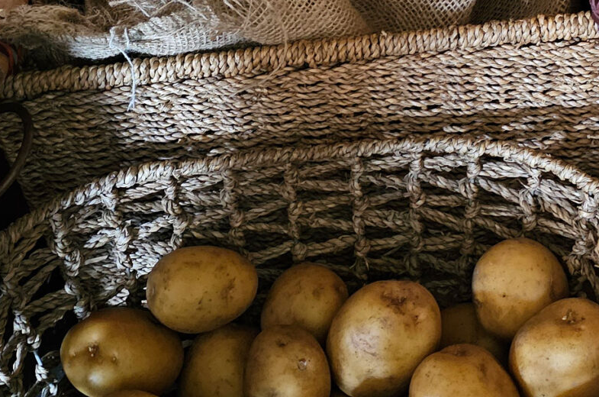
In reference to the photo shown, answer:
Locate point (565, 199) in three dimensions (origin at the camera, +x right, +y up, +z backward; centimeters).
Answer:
(26, 0, -70)

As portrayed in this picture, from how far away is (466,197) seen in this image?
720 millimetres

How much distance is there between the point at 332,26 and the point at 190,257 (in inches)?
10.3

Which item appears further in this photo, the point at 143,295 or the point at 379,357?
the point at 143,295

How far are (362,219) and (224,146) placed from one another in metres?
0.16

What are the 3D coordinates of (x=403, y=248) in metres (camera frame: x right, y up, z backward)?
(0.11, -0.05, -0.79)

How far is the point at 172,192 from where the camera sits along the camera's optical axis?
27.2 inches

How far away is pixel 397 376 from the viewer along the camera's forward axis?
2.10 feet

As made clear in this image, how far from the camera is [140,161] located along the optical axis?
0.75 m

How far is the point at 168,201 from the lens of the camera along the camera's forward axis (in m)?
0.70

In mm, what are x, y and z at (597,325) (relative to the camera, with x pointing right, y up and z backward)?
(243, -103, -592)

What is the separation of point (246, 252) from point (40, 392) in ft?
0.83

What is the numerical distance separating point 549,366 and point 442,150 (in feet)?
0.71

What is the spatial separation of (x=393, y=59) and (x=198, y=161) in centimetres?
21

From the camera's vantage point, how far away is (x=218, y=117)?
71 centimetres

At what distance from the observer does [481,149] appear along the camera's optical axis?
682 mm

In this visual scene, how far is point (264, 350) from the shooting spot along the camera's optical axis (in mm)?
631

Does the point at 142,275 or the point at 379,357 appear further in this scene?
the point at 142,275

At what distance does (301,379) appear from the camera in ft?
2.01

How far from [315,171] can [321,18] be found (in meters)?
0.15
